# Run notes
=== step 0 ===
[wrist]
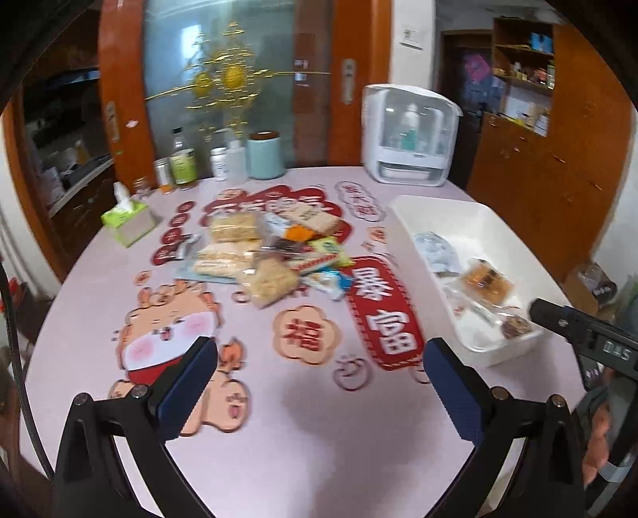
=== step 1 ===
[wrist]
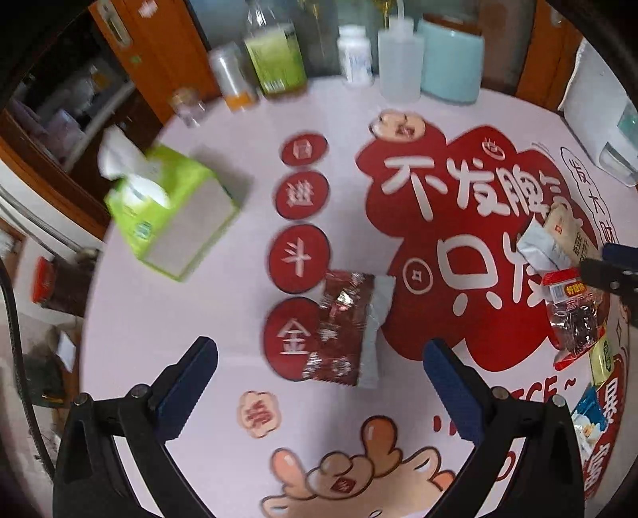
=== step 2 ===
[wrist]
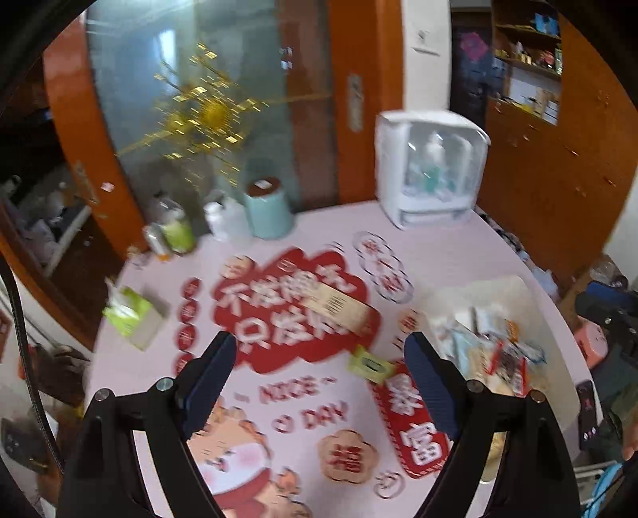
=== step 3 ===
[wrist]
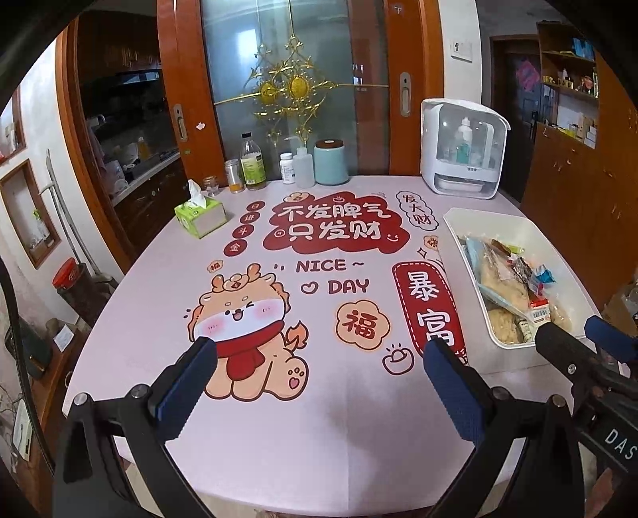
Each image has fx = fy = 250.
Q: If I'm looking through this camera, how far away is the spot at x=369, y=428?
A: 240 mm
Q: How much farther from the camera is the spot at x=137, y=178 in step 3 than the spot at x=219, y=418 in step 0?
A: 1037 mm
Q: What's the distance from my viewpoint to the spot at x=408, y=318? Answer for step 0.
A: 327 mm
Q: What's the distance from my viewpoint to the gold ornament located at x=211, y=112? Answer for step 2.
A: 462 mm
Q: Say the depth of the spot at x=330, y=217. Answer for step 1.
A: 215 mm
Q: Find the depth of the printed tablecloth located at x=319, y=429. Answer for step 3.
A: 244 mm
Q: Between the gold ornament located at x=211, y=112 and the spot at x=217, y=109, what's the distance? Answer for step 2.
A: 16 mm
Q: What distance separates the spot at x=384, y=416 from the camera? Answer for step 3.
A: 247 mm
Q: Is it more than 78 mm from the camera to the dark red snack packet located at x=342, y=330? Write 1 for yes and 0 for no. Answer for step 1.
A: 1
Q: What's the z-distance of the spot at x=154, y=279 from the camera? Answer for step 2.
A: 563 mm
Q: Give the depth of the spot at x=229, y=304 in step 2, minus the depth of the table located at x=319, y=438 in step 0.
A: 282 mm
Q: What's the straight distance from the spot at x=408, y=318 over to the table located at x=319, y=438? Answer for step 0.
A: 202 mm
